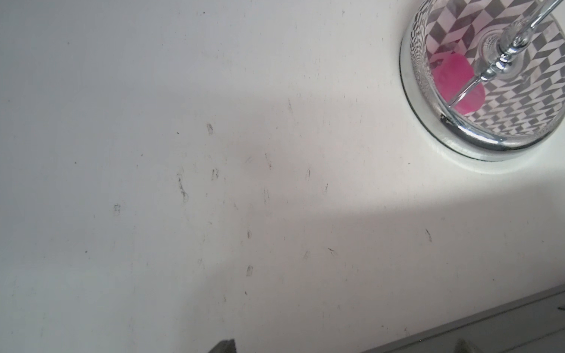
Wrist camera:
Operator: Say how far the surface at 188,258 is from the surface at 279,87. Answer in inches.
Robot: 5.3
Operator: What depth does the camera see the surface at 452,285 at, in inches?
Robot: 6.7
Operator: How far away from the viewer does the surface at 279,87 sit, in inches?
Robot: 8.1
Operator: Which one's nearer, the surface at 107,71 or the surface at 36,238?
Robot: surface at 36,238
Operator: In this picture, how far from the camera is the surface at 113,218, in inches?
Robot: 7.2
